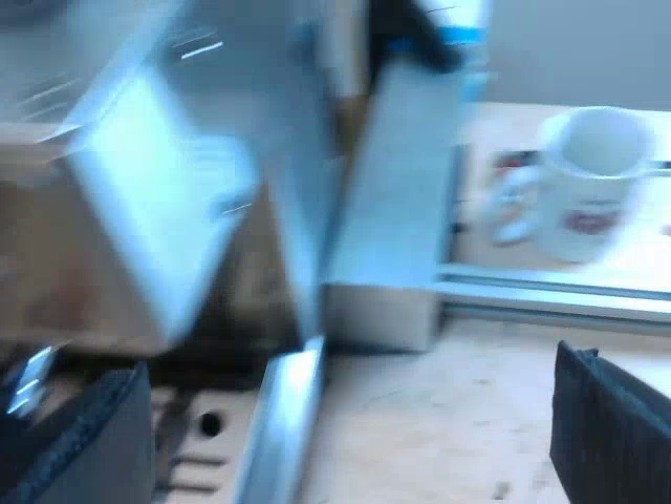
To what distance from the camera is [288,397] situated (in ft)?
1.35

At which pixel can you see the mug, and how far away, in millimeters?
(587, 184), 453 millimeters

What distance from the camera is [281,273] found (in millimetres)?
373

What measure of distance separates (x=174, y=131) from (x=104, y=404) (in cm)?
15.1

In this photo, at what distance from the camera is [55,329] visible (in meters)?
0.24

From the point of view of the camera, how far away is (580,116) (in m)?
0.49

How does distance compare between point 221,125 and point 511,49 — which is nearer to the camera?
point 221,125

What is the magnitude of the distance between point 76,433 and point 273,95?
0.26m

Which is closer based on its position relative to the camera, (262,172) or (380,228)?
(262,172)

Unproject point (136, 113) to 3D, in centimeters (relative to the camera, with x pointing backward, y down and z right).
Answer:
(-19.5, -4.5, -6.3)

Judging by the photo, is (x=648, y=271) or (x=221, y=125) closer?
(x=221, y=125)

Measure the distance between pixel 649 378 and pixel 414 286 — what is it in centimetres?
18.2

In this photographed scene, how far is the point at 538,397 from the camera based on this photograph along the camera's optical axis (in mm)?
454

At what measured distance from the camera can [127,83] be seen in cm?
19.0

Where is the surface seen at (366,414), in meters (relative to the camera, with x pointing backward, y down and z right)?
(-0.459, 0.108, 0.015)

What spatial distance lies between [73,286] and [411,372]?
0.31 meters

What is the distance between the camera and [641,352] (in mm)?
467

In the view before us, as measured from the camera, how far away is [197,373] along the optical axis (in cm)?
42.8
